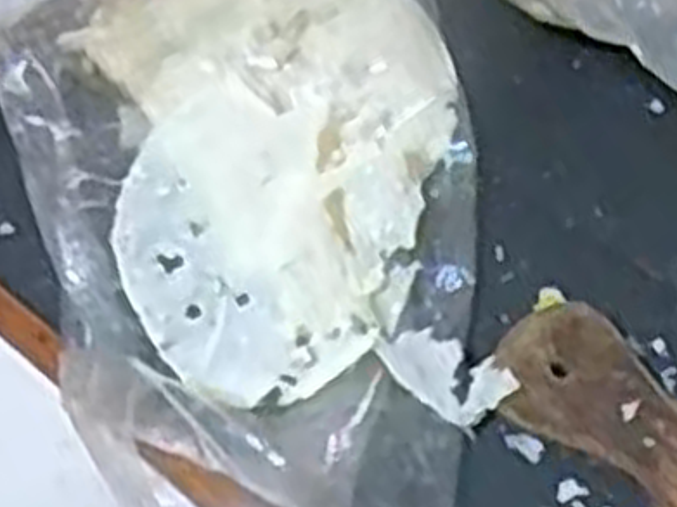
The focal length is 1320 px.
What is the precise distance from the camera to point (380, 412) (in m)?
0.554

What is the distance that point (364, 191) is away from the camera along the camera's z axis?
1.960 ft

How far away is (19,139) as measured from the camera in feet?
2.096

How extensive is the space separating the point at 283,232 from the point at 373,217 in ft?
0.133

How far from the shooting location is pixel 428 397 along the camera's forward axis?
1.852 ft

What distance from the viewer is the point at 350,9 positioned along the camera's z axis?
2.238 ft

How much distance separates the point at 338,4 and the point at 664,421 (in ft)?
0.919

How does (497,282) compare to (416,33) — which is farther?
(416,33)

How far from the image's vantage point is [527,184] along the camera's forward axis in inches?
24.29

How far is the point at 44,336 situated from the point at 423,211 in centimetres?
17.8

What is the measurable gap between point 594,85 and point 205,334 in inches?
8.55

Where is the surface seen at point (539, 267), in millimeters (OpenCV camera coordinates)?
(91, 6, 598)

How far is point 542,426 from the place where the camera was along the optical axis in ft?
1.812

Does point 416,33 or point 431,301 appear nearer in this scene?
point 431,301

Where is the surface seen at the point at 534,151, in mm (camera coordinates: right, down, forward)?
(93, -48, 623)

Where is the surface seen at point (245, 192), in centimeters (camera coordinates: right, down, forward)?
(-4.2, -2.8, 61.0)

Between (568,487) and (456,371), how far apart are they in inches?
2.69

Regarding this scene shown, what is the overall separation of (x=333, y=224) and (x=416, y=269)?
0.138 feet

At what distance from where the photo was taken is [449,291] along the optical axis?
23.21 inches

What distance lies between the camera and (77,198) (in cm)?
60.5
